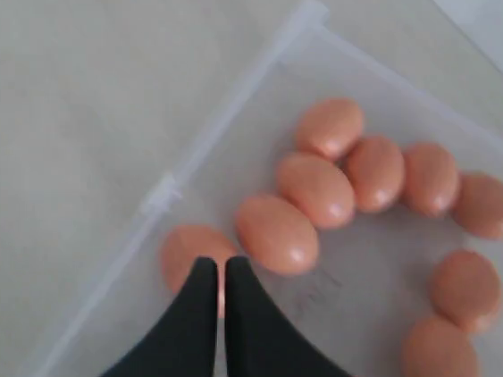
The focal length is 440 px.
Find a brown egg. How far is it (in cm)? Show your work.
Location: (276, 233)
Edge pixels: (243, 201), (310, 268)
Span in pixels = √((310 − 243)² + (268 − 201)²) = 95 px
Actual span ≈ 5.6 cm
Depth = focal length × actual span ÷ span in pixels = 440 × 5.6 ÷ 95 = 25.9 cm
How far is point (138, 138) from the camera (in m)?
0.308
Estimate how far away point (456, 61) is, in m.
0.428
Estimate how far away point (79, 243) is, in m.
0.269
